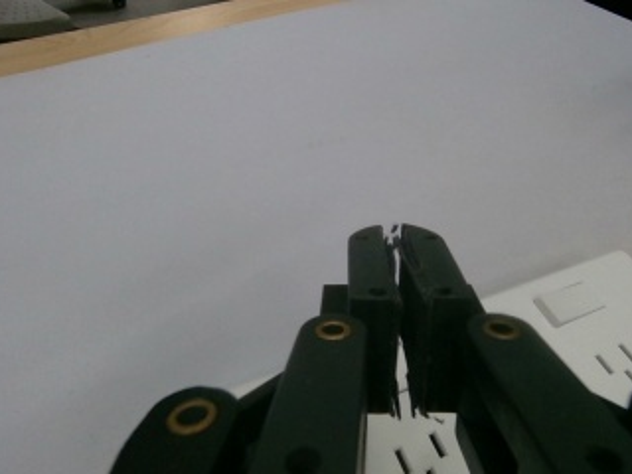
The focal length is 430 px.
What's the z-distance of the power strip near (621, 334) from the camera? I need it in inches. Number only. 6.4
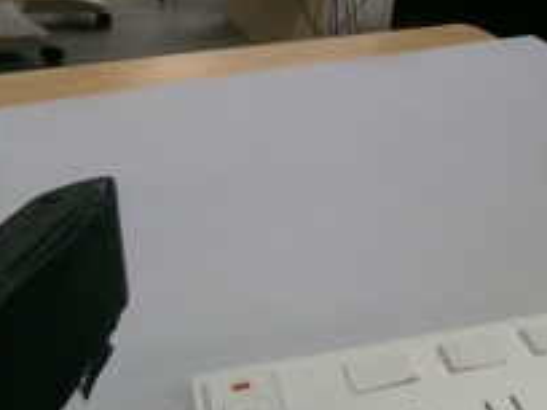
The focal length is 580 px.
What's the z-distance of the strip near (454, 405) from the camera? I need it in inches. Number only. 9.2
